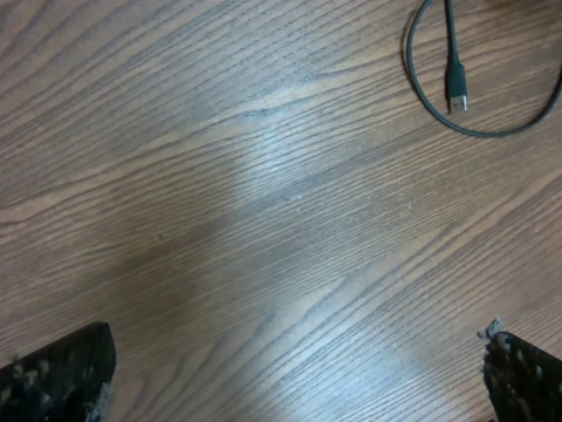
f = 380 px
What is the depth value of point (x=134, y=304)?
Approx. 305 millimeters
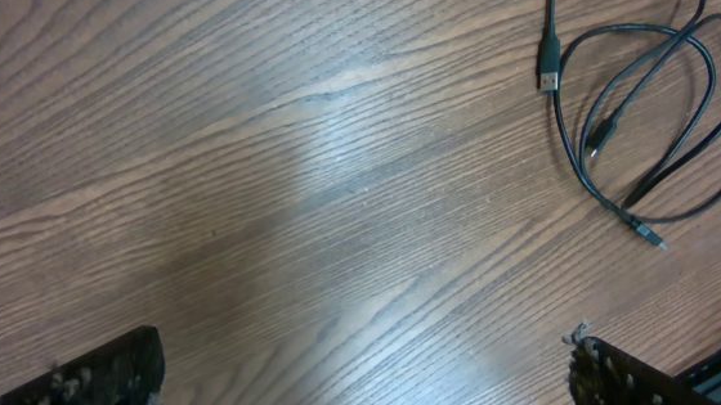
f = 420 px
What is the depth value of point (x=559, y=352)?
Approx. 356 millimeters
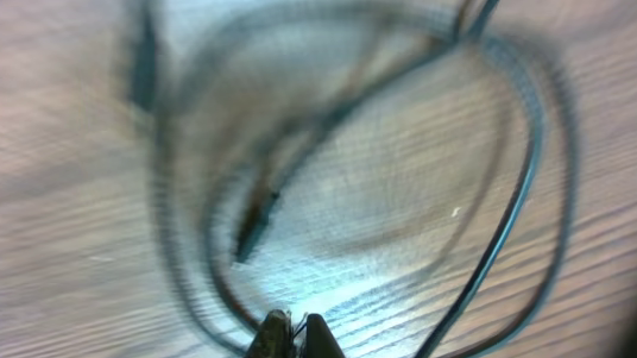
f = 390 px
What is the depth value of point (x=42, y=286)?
Approx. 156 millimeters
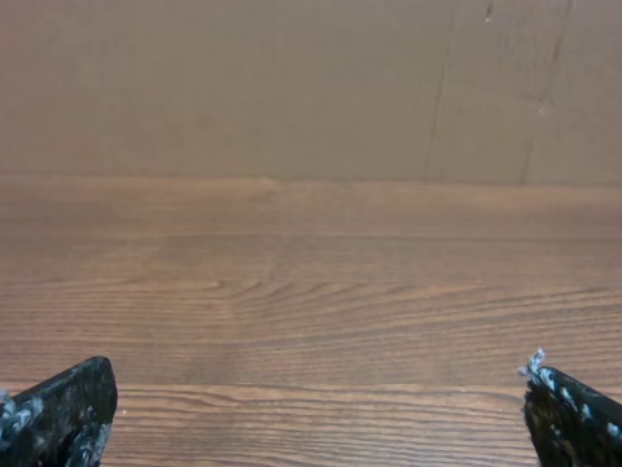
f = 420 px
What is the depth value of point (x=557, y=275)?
Approx. 414 millimeters
